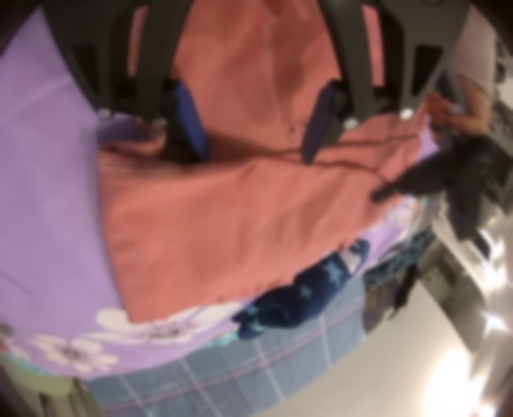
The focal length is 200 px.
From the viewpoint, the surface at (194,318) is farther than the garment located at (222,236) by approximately 0.065 m.
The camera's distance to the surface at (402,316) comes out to 1.047 m.
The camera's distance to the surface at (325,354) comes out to 0.742 m.
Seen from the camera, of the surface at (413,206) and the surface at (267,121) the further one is the surface at (413,206).
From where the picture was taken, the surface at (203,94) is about 0.082 m away.
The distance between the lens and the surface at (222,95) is 0.087 m.
